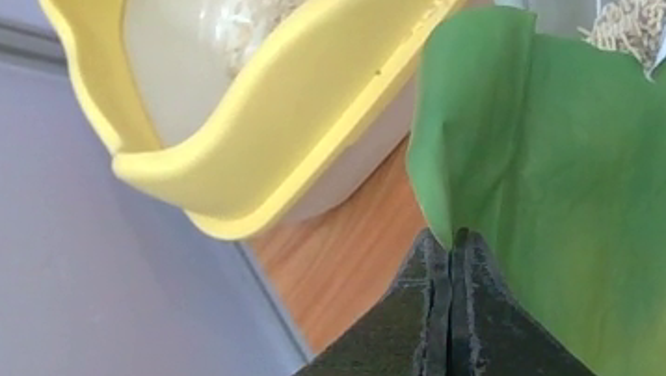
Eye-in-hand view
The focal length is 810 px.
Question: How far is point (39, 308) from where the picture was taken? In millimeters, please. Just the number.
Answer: 579

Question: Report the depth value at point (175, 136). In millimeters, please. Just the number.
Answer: 600

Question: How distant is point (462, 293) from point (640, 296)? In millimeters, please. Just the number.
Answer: 77

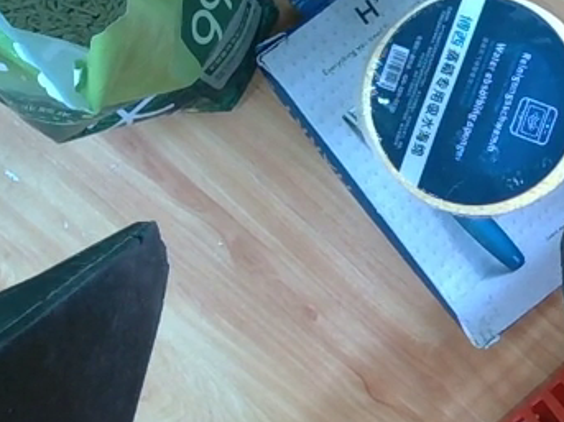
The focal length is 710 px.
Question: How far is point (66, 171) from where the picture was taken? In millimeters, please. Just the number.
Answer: 391

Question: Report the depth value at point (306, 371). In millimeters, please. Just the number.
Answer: 407

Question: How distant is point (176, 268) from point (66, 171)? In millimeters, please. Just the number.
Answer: 78

